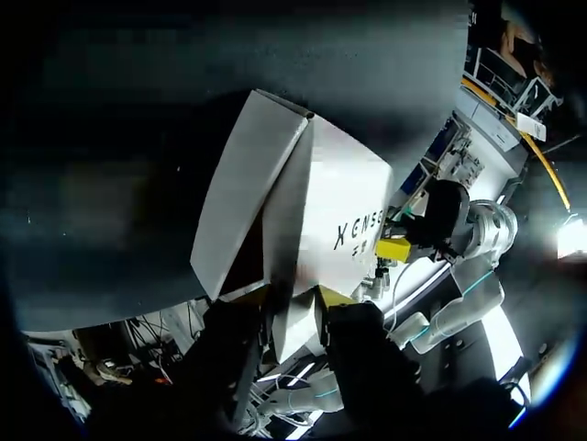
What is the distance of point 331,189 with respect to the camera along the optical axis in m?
0.098

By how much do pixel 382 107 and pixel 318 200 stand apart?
158mm

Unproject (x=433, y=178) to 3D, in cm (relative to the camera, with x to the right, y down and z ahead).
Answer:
(305.2, -82.0, 343.5)

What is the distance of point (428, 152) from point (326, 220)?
15.189 feet

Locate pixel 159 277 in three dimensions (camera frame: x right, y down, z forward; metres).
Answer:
(-0.116, 0.052, 0.129)

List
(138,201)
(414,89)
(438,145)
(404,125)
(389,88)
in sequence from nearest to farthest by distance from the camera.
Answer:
(138,201), (389,88), (414,89), (404,125), (438,145)

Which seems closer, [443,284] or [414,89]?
[414,89]

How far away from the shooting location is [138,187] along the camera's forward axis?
7.4cm

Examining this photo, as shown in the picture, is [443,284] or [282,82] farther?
[443,284]

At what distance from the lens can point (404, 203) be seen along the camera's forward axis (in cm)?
386.6

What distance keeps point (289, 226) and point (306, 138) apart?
0.040 m

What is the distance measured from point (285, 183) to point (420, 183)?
4572 millimetres

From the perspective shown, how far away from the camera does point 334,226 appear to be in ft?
0.359

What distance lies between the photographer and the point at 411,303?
4.031m

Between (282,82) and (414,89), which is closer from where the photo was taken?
(282,82)

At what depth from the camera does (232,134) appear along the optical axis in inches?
3.50

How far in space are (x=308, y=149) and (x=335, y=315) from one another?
7.3 cm

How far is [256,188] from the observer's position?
8.4 cm

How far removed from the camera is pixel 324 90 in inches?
4.34

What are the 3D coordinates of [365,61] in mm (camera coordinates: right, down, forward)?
(54, -119, 106)

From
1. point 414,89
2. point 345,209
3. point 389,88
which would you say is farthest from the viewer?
point 414,89

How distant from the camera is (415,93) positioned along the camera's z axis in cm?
19.5

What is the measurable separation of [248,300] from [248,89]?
0.106 meters
